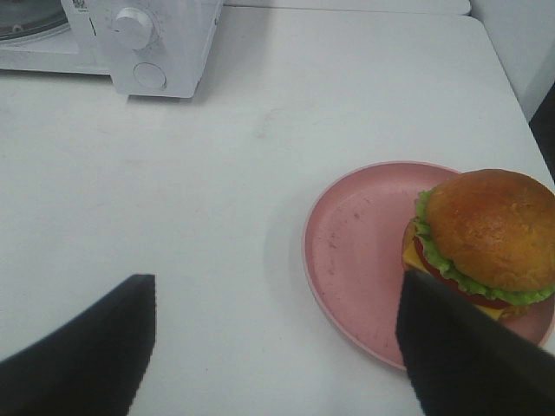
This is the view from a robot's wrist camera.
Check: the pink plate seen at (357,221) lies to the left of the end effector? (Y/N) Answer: N
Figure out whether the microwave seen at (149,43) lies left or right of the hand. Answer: left
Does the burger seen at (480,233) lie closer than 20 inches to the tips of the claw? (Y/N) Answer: Y
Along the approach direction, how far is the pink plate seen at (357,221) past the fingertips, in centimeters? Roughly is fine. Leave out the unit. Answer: 28
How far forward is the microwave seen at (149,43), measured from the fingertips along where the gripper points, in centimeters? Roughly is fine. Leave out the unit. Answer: 37
